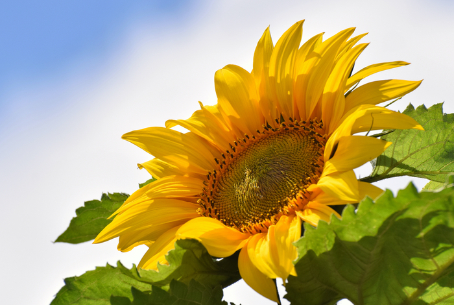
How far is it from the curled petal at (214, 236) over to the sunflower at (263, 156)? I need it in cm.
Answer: 10.2
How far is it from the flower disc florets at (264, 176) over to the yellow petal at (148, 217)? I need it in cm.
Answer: 8.5
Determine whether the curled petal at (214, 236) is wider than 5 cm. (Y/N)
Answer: N
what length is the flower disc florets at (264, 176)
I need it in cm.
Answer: 10.1
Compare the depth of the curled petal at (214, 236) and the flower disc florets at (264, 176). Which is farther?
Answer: flower disc florets
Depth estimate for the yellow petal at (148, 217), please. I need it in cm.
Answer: 40.6
